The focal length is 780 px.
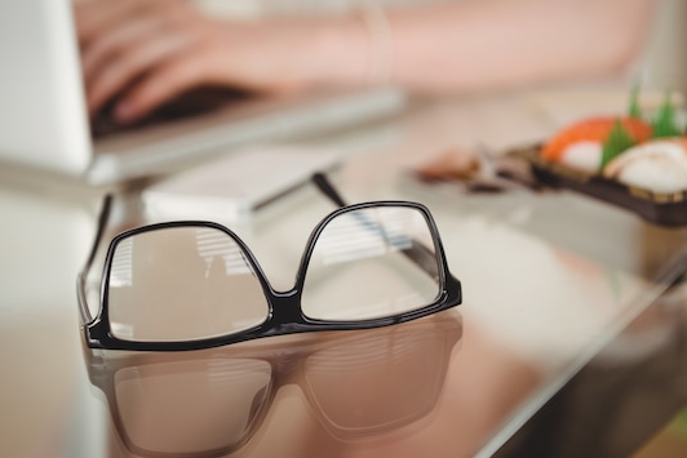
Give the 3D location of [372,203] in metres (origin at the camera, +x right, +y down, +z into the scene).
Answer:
(0.01, -0.01, 0.32)

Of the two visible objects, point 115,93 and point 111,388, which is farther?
point 115,93

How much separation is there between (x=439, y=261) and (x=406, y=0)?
126 cm

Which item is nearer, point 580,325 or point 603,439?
point 603,439

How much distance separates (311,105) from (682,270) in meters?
0.42

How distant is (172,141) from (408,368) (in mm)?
374

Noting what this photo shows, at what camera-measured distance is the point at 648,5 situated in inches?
41.9

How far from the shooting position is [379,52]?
36.3 inches

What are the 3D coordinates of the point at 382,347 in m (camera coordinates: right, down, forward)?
(0.01, 0.04, 0.28)

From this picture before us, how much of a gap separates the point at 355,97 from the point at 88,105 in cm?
25

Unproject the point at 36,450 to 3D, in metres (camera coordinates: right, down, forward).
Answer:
(-0.09, 0.07, 0.23)

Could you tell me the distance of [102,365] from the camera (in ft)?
0.93

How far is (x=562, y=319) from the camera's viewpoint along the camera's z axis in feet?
1.01

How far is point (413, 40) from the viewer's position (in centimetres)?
92

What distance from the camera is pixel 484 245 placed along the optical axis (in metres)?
0.40

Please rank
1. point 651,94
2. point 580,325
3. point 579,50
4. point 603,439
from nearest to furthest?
point 603,439
point 580,325
point 651,94
point 579,50

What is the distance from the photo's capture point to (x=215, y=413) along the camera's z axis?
25cm

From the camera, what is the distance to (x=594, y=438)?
0.25 meters

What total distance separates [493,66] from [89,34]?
465 mm

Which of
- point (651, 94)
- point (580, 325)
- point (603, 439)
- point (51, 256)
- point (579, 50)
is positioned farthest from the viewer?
point (579, 50)

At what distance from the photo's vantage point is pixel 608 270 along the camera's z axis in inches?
14.0

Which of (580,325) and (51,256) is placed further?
(51,256)

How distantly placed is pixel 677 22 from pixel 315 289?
279cm
